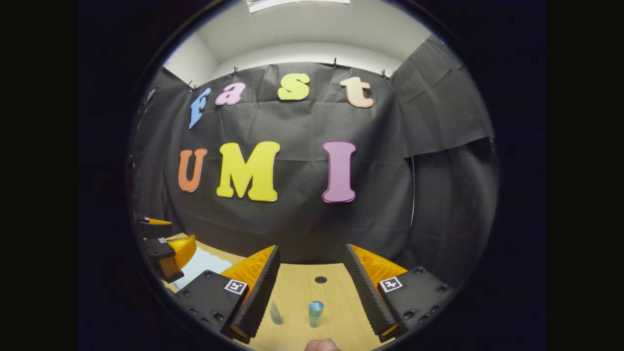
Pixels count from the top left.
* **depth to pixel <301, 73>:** 79.6 cm
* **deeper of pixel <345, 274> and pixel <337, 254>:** Pixel <337, 254>
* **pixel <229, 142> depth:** 80.3 cm
